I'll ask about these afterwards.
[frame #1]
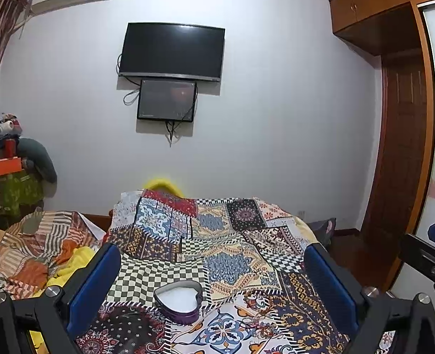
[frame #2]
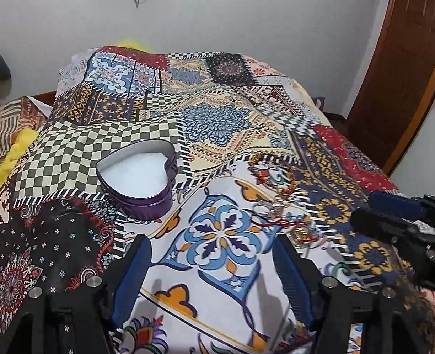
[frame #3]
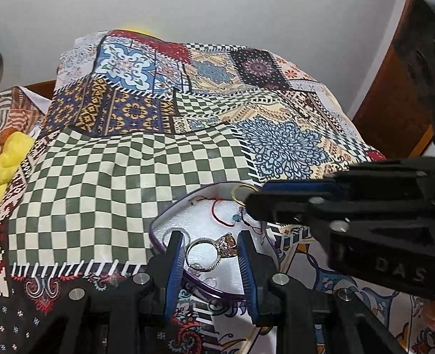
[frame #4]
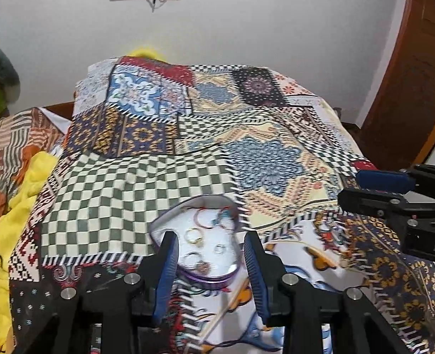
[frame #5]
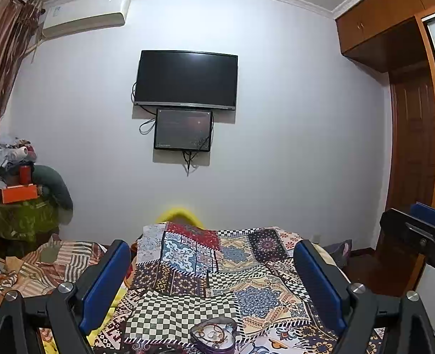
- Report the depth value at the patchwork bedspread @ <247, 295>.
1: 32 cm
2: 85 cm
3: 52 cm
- 3
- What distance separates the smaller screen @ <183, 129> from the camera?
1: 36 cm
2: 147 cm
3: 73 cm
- 2
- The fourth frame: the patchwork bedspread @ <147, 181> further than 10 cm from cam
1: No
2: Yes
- 2
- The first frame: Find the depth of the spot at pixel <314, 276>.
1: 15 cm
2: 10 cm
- 2
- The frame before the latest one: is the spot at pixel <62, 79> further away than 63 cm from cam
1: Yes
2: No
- 1
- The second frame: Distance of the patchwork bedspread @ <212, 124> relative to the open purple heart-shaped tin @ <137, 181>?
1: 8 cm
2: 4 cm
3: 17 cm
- 3
